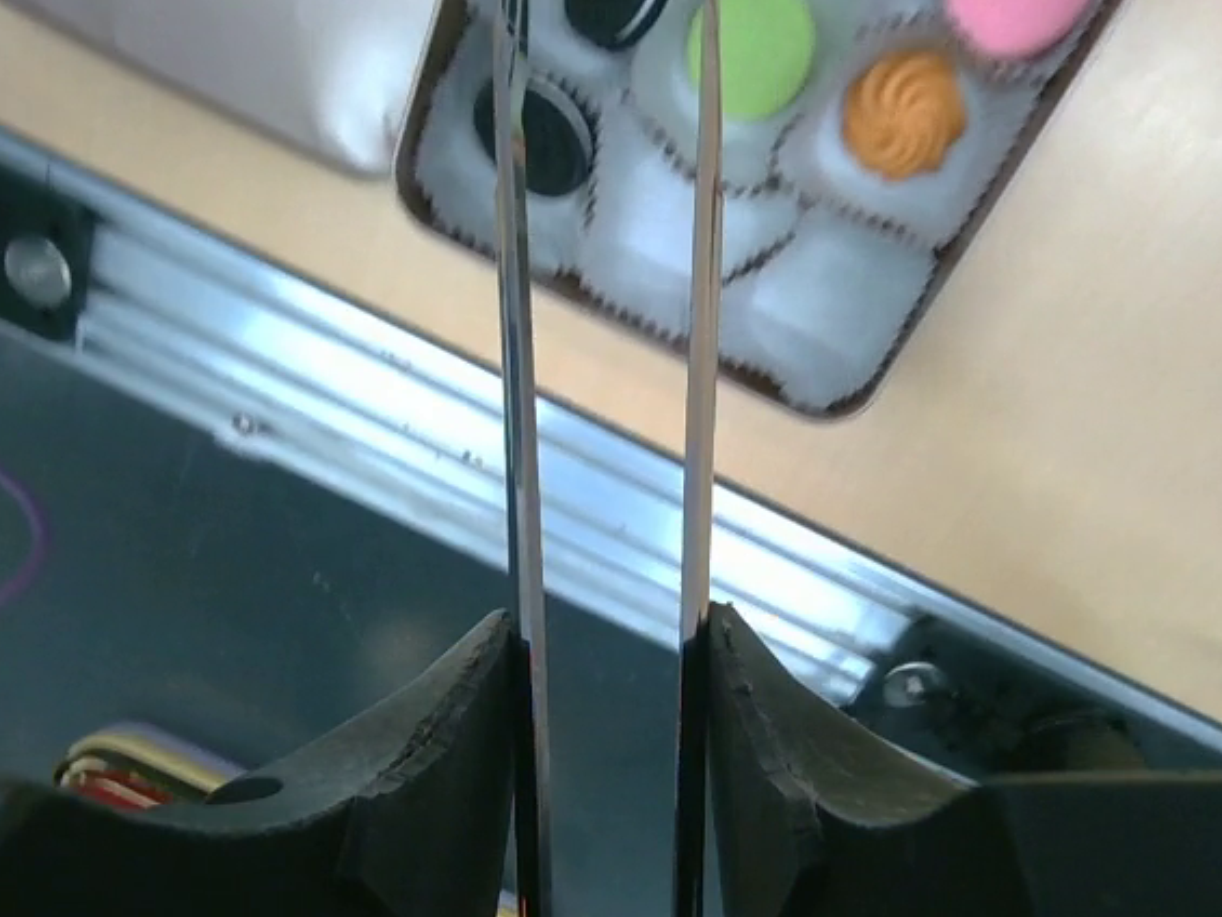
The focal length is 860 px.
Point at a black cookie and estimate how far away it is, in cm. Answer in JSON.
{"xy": [613, 22], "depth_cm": 27.6}
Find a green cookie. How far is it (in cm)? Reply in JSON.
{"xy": [766, 24], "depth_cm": 28.1}
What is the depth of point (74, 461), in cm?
42.2
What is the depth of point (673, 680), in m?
0.43
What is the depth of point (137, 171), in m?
0.35
